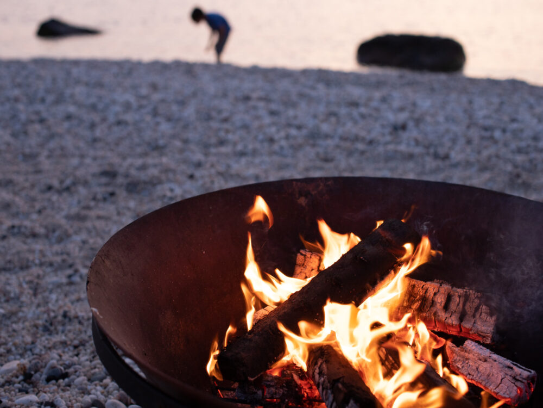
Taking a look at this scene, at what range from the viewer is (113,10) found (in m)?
22.2

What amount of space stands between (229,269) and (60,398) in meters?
1.09

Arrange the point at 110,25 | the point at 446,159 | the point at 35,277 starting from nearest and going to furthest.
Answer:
1. the point at 35,277
2. the point at 446,159
3. the point at 110,25

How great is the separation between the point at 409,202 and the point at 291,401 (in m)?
0.99

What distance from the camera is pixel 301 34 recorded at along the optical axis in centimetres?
1525

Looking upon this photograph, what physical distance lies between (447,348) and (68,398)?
5.85 ft

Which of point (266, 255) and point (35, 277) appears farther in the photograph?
point (35, 277)

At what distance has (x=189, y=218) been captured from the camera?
6.55ft

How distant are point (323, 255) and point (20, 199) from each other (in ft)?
11.5

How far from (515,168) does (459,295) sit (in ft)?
11.9

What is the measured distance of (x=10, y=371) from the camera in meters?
2.56

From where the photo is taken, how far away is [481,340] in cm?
184

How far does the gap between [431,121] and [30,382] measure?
4975 millimetres

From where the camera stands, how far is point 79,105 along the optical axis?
21.4 feet

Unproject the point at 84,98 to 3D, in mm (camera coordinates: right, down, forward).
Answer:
(-2527, -1424, 6695)

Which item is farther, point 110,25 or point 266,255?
point 110,25

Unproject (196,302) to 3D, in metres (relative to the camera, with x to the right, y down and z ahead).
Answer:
(-0.30, 0.39, 1.99)

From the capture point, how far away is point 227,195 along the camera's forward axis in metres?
2.08

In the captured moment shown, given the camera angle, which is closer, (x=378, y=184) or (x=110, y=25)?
(x=378, y=184)

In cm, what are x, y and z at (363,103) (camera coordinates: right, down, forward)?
(119, -130, 636)

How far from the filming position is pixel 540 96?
6.75m

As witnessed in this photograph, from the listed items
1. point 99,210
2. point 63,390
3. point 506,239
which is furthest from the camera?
point 99,210

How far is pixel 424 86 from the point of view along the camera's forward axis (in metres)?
7.11
